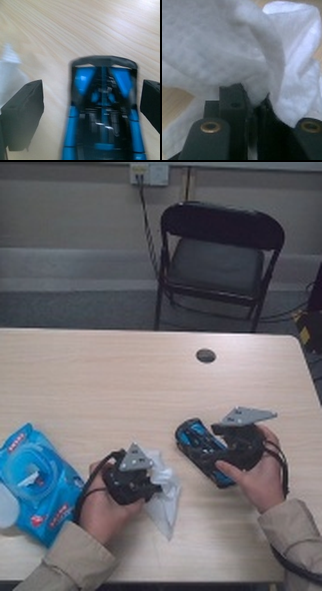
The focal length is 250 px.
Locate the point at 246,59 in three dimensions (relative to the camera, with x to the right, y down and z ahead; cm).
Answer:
(0.1, -0.7, 8.7)

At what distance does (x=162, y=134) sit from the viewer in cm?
9.9

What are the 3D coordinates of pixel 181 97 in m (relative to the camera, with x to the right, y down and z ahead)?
(-0.027, 0.008, 0.111)

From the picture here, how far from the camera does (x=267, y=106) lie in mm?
77

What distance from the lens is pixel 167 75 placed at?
0.289ft

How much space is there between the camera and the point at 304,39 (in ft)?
0.31

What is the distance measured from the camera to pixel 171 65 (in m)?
0.09

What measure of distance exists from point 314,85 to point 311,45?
0.053 feet

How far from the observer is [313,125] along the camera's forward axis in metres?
0.07

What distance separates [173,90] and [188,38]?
39mm

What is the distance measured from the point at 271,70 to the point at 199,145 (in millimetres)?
38

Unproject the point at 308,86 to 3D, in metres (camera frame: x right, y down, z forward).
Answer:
(0.023, 0.002, 0.088)

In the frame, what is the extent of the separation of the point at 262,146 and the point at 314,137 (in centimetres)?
1.7

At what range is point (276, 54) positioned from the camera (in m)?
0.09

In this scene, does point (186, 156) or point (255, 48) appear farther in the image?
point (255, 48)

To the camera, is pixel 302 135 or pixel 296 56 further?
pixel 296 56

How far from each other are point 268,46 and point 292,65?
1.2cm

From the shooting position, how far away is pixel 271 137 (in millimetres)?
75

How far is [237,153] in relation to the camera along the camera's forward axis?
75 mm

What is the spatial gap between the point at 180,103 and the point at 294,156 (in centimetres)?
5.8
